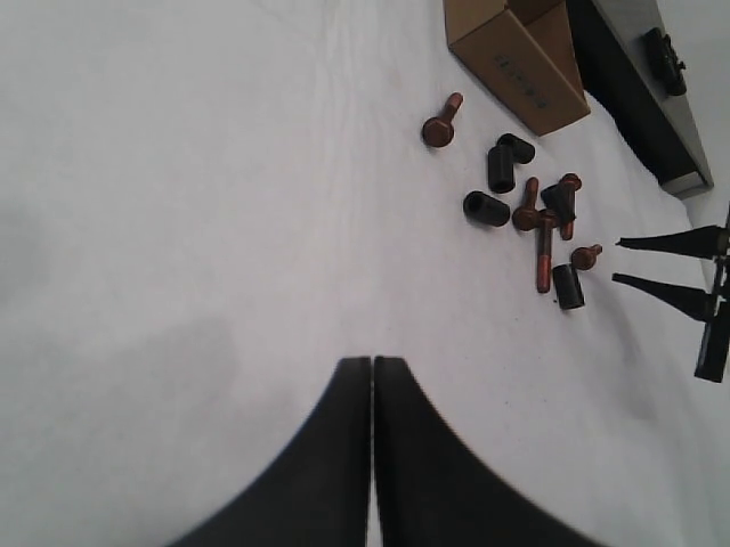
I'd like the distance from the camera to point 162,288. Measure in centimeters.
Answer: roughly 20.3 centimeters
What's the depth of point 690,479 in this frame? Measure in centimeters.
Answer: roughly 56.5 centimeters
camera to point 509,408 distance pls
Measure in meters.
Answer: roughly 0.352 meters
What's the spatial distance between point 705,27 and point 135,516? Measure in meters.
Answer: roughly 1.277 meters
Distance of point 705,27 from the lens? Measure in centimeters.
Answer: roughly 109.4 centimeters
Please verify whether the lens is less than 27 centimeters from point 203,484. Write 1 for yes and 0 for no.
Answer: 1
